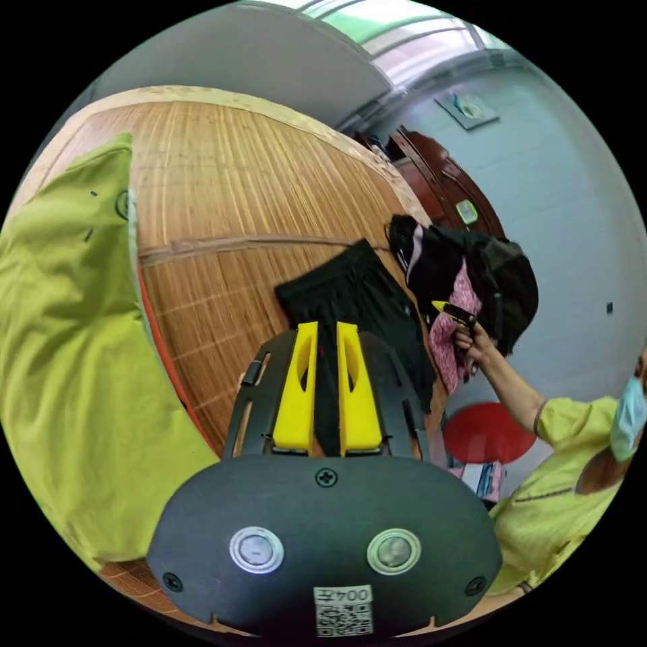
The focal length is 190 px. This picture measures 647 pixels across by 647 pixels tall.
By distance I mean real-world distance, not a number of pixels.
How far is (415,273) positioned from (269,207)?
0.703 m

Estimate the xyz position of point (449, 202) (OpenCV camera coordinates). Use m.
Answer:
(1.235, -1.276, 1.388)

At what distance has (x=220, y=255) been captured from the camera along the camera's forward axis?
0.307 m

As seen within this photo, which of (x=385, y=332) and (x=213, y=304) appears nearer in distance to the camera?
(x=213, y=304)

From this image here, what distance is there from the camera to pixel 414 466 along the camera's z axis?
48mm

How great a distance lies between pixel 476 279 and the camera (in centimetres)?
67.3

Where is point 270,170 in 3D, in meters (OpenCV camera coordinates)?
(-0.162, -0.475, 0.428)

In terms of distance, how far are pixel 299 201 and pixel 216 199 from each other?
0.805ft

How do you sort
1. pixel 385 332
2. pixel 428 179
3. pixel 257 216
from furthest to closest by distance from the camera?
pixel 428 179 → pixel 385 332 → pixel 257 216

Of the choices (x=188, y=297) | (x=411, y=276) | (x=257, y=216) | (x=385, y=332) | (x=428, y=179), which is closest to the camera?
(x=188, y=297)

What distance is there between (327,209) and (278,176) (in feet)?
0.621

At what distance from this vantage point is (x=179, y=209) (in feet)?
0.851

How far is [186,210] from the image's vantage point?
269mm

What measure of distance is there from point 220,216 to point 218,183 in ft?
0.364

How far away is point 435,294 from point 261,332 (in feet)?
2.705

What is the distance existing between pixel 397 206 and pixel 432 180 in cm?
94.7

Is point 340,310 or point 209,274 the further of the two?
point 340,310

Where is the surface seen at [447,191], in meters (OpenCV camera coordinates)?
(1.229, -1.400, 1.364)

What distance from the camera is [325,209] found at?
0.541 m

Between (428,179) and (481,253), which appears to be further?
(428,179)

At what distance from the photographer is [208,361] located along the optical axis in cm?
26.4

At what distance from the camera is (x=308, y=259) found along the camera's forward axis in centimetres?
44.5

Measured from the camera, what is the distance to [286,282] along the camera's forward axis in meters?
0.386
